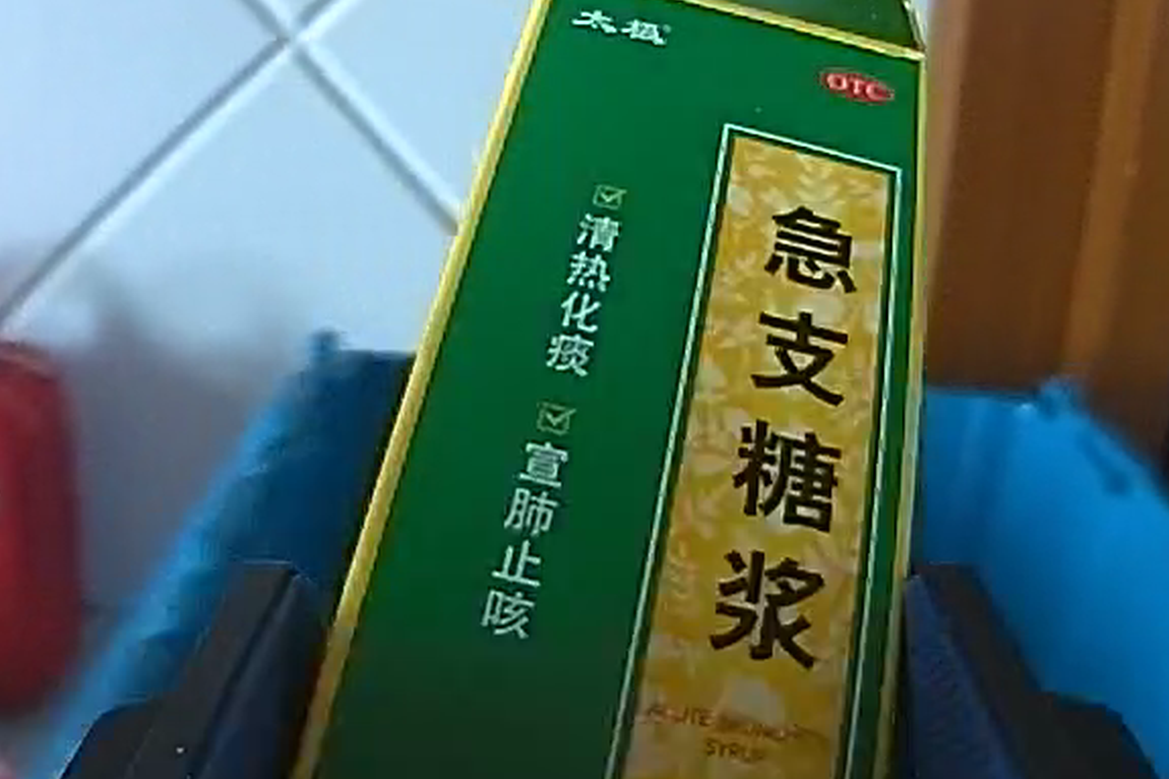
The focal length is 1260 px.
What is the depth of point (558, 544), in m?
0.115
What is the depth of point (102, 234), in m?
0.810
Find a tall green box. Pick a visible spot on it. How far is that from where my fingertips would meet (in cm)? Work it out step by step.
Where the fingertips would meet: at (626, 606), depth ≈ 12.9 cm
Tall green box: at (612, 662), depth ≈ 10.8 cm
Ahead = object depth - fingertip depth = 10.8 - 12.9 = -2.1 cm
Right of the fingertips ≈ -0.1 cm
Down from the fingertips ≈ -0.1 cm
Straight-line distance = √(ahead² + right² + down²) = √((-2.1)² + (-0.1)² + (-0.1)²) = 2.1 cm
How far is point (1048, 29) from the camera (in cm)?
78.9
